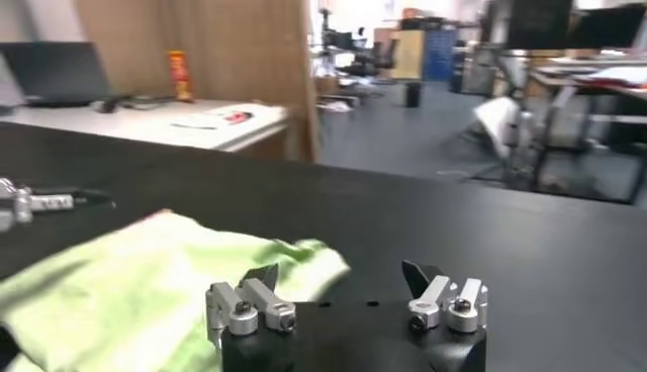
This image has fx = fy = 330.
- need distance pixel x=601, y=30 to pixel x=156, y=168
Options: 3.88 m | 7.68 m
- 3.88 m
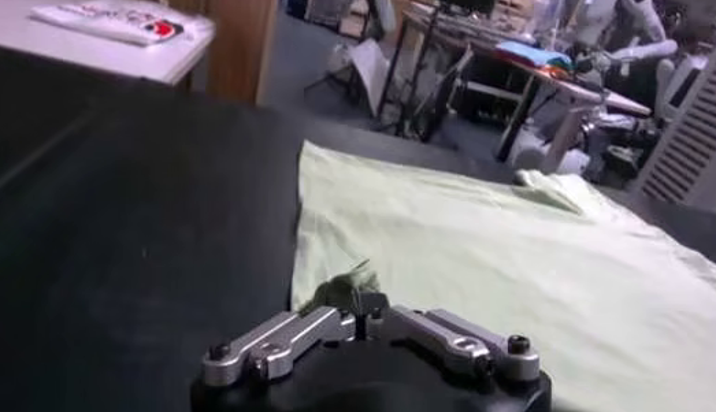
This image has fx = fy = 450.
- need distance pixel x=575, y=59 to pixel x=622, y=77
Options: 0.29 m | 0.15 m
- 0.29 m
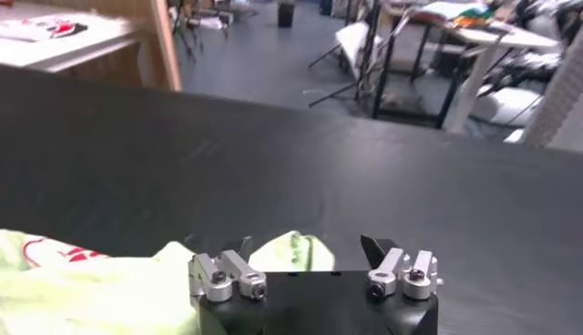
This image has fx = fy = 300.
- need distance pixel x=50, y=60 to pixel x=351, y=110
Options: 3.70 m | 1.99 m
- 1.99 m
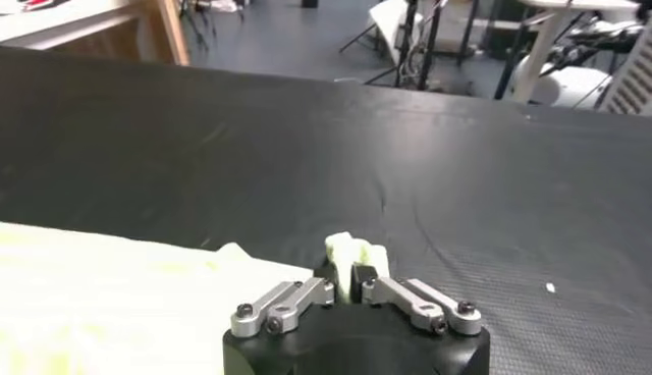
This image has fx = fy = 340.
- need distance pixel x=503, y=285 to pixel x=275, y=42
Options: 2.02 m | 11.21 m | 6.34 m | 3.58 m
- 3.58 m
